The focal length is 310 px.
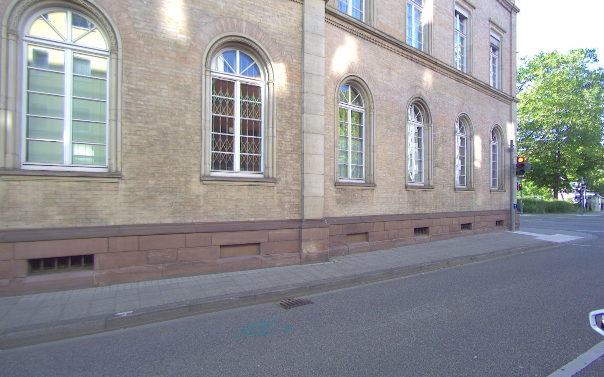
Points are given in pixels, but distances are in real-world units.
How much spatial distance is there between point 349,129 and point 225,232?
15.5 ft

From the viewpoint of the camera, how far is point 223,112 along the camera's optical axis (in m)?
6.63

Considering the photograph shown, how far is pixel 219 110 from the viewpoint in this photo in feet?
21.6

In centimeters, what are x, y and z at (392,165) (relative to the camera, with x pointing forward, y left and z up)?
(936, -266, 74)

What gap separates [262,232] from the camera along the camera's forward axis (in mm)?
6444

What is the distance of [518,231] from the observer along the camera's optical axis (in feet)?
42.9

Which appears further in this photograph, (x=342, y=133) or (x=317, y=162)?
(x=342, y=133)

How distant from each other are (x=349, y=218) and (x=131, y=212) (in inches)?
198

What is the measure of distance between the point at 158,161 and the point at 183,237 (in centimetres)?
141

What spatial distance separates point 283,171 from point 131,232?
311cm

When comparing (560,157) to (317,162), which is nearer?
(317,162)

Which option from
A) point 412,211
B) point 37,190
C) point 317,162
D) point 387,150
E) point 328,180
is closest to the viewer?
point 37,190

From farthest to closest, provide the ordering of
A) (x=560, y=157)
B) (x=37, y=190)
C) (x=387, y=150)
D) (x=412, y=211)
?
(x=560, y=157) → (x=412, y=211) → (x=387, y=150) → (x=37, y=190)

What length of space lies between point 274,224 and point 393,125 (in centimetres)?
508

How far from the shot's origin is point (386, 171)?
9.18 meters

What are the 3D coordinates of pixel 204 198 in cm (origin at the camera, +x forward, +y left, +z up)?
(600, 194, -14)

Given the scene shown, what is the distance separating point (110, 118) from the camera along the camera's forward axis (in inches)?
206

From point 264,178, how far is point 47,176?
3592 millimetres

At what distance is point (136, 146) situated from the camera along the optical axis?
5.44 metres

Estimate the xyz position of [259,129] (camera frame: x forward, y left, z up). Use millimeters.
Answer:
(6732, 980, 1279)

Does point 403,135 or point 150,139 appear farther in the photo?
point 403,135

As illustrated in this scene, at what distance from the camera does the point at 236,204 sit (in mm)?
6285

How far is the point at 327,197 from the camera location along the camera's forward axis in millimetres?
7750
